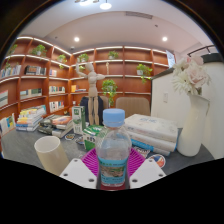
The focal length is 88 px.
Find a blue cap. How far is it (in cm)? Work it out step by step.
Position in the image: (114, 118)
Edges: (103, 117), (124, 117)
Size in pixels = 124 - 103 = 21 px
Real size ≈ 2.7 cm
Distance from the camera = focal length × real size / size in pixels = 88 × 2.7 / 21 = 11.3 cm
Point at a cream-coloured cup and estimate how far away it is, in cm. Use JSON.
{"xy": [50, 154], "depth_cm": 13.3}
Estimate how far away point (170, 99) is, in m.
0.612
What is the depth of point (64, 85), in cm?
235.6
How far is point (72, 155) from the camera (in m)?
0.248
